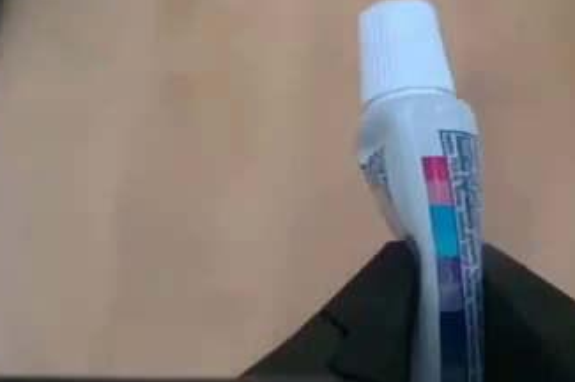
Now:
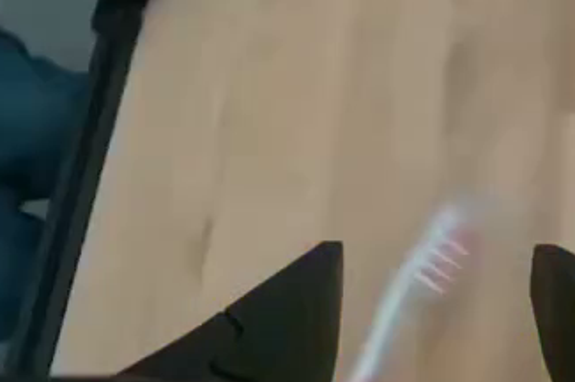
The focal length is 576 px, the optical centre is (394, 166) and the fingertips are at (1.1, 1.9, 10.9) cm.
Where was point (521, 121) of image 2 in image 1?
[564, 194]
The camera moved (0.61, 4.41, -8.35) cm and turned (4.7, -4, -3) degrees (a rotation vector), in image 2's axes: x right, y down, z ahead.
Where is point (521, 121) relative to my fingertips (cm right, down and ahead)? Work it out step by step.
Same point in image 1: (564, 194)
Lens distortion: small
Corrected for the turn = (564, 194) rotated by (-4.7, 4, 3) degrees = (607, 253)
Parallax in y = 253 - 121 = 132 px
Pixels from centre = 253 - 166 = 87 px
Depth = (focal length * move down - pixels from centre * move ahead) / parallax = (576 * 4.41 - 87 * (-8.35)) / 132 = (2540.16 - (-726.45)) / 132 = 3266.61 / 132 = 24.7 cm
Right of the camera = (x - centre x) * depth / focal length = (521 - 394) * 24.7 / 576 = 5.4 cm
Down from the camera = (y - centre y) * depth / focal length = (121 - 166) * 24.7 / 576 = -1.9 cm
Offset = (right, down, depth) - fingertips = (5.4, -1.9, 24.7) - (1.1, 1.9, 10.9) = (4.3, -3.8, 13.8) cm
Between the fingers? no
